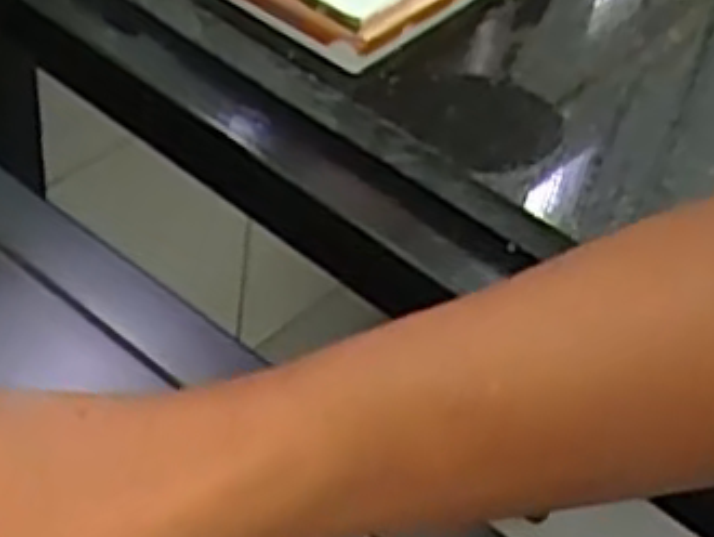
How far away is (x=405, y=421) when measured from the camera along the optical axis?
0.286 metres

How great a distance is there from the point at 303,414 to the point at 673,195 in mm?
220

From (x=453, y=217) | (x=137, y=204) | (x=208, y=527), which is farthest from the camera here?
(x=137, y=204)

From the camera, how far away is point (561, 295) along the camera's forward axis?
308 millimetres

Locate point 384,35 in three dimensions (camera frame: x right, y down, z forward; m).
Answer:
(0.010, -0.089, 0.476)

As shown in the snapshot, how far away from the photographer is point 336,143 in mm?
480

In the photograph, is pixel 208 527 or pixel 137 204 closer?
pixel 208 527

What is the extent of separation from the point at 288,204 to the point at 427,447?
7.47 inches

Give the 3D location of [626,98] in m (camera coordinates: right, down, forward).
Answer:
(0.104, -0.066, 0.487)

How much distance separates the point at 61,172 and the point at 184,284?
127mm

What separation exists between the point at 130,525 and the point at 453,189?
228mm

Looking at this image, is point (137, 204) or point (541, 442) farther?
point (137, 204)

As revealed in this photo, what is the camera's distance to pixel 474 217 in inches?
17.73

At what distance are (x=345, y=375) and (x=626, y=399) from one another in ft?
0.239

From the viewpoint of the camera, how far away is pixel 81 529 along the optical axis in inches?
9.80

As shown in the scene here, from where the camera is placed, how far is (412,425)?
0.286m

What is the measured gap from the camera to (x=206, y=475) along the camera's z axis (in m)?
0.266

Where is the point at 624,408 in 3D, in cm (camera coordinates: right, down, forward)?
(6.6, 3.5, 30.5)

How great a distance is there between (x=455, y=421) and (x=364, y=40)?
0.218m

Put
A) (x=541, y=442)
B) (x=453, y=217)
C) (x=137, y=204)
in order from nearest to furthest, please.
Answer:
1. (x=541, y=442)
2. (x=453, y=217)
3. (x=137, y=204)

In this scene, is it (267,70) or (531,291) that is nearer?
(531,291)

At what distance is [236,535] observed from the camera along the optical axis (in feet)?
0.898

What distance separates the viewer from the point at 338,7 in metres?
0.471
